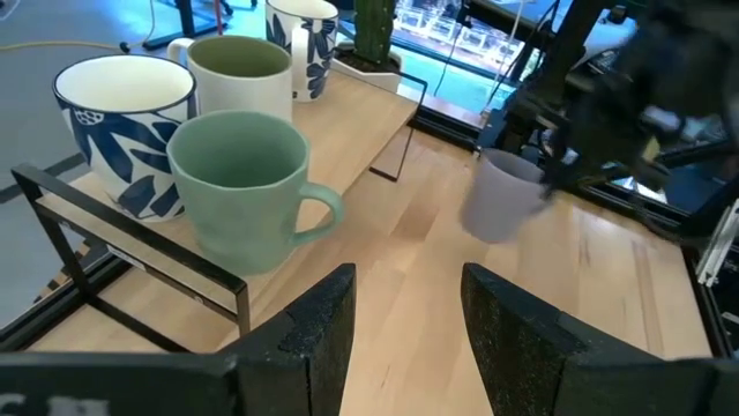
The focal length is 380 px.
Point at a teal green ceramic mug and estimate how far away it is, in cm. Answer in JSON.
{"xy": [237, 150], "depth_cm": 27.6}
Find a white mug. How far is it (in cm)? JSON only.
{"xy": [237, 64], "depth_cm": 37.8}
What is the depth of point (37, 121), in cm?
178.5
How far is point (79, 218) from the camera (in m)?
0.29
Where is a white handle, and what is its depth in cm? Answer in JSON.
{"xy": [180, 44], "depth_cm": 35.5}
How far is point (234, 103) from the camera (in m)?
0.34
